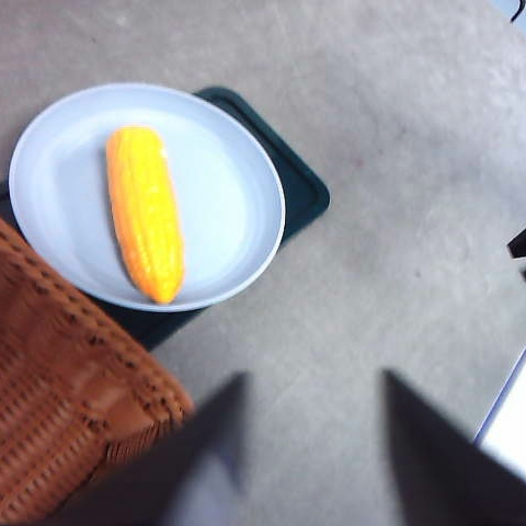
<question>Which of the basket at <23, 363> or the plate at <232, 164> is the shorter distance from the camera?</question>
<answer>basket</answer>
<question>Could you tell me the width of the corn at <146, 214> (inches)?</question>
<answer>1.8</answer>
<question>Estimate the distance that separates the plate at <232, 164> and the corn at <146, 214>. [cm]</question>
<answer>11.7</answer>
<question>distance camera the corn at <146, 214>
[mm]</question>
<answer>366</answer>
